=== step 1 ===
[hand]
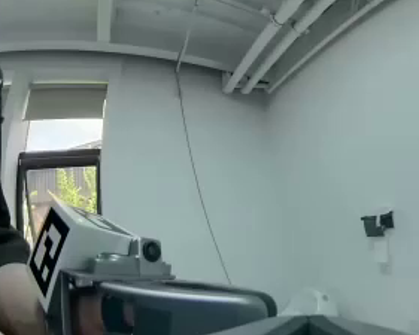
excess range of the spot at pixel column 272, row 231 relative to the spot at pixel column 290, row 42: 0.33m.
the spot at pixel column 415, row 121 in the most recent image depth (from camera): 0.90m.
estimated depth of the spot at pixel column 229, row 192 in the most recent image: 2.02m.
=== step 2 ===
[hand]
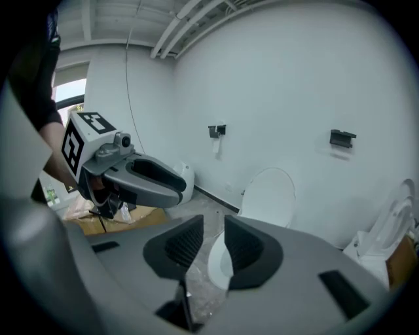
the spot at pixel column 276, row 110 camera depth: 0.66m.
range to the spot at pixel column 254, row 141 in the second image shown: 0.87m.
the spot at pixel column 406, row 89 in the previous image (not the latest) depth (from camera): 0.96m.
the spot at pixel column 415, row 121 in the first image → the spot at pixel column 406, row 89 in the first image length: 0.21m.
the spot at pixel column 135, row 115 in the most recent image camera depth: 1.24m.
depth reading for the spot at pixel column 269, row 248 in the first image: 1.91m.
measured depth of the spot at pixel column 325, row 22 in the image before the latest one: 1.61m.
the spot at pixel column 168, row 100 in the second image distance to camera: 1.53m.
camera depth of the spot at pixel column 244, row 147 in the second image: 0.95m.
